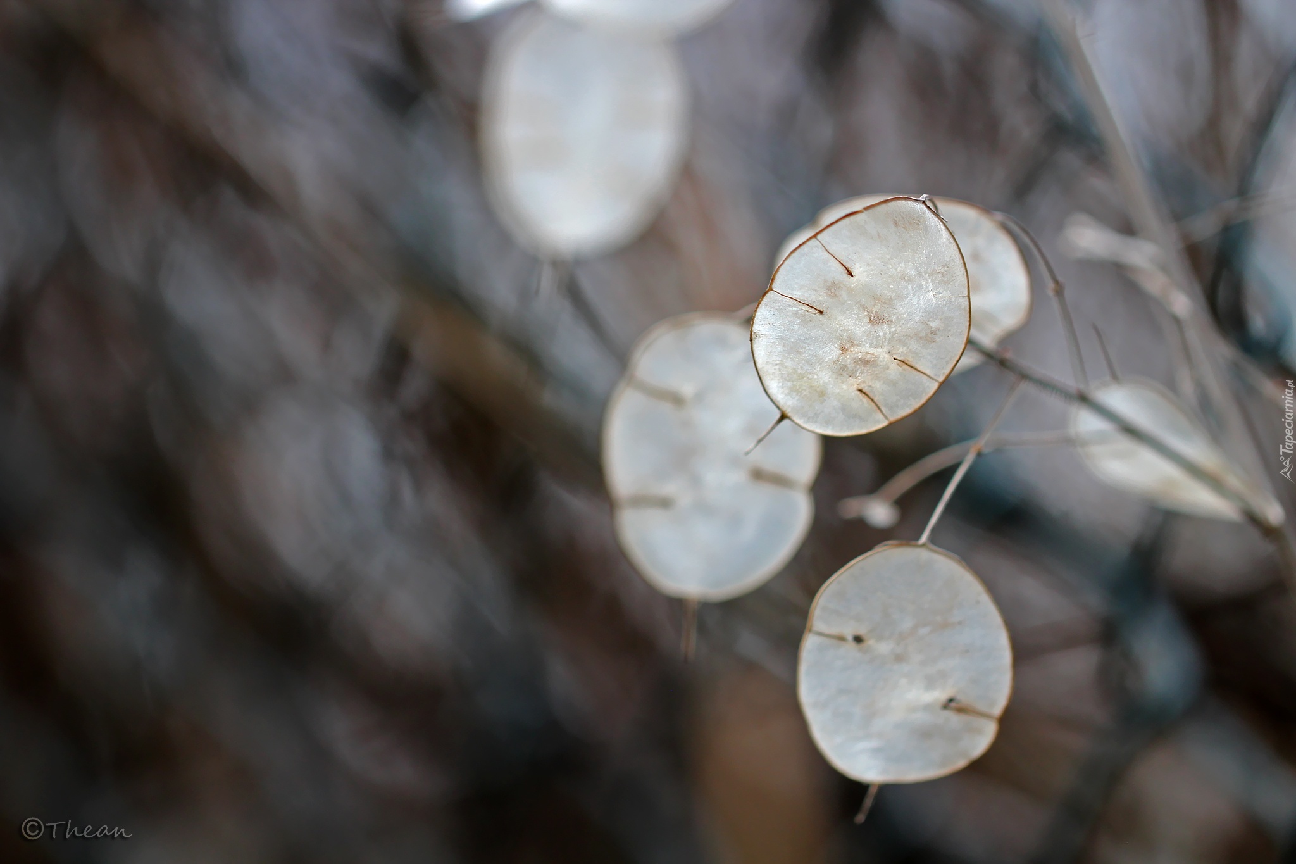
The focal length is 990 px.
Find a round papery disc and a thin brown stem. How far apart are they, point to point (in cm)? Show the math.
Round papery disc: at (704, 464), depth ~ 15.0 cm
Thin brown stem: at (1122, 426), depth ~ 13.9 cm
Difference in the image plane ~ 5.8 cm
Depth difference = 15.0 - 13.9 = 1.1 cm
Straight-line distance = sqrt(difference in the image plane**2 + depth difference**2) = sqrt(5.8**2 + 1.1**2) = 5.9 cm
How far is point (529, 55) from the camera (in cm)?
20.9
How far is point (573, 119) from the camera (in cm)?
21.2
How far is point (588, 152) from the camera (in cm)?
21.7
